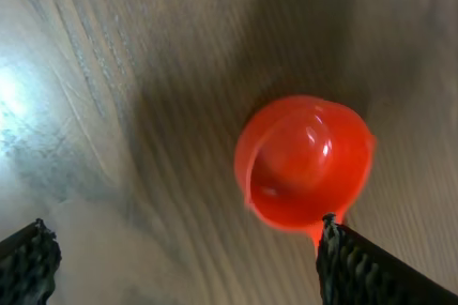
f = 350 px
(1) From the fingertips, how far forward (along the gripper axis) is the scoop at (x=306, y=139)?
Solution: 3.4 inches
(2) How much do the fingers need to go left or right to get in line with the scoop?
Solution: 2.4 inches to the right
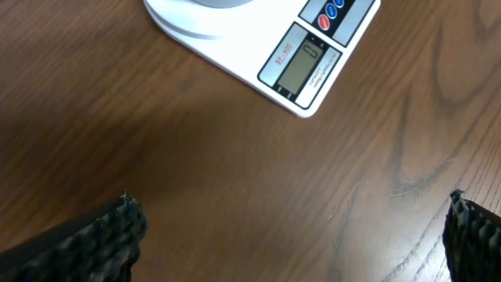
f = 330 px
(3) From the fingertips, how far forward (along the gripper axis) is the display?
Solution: 8.8 inches
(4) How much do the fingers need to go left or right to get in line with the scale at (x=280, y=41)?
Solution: 0.6 inches to the left
